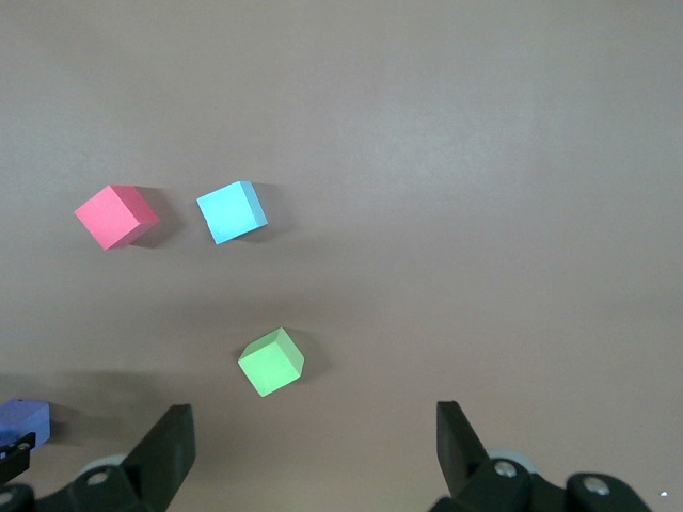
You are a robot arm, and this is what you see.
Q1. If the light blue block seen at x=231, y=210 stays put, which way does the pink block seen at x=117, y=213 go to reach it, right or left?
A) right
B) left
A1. A

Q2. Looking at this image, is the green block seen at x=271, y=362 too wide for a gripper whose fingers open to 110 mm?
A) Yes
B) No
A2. B

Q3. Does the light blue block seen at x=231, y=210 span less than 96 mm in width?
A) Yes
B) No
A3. A

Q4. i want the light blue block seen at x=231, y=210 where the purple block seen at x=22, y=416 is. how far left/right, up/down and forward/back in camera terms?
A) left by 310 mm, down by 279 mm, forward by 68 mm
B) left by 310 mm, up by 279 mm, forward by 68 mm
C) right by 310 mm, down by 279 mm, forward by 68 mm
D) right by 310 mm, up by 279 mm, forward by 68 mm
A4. A

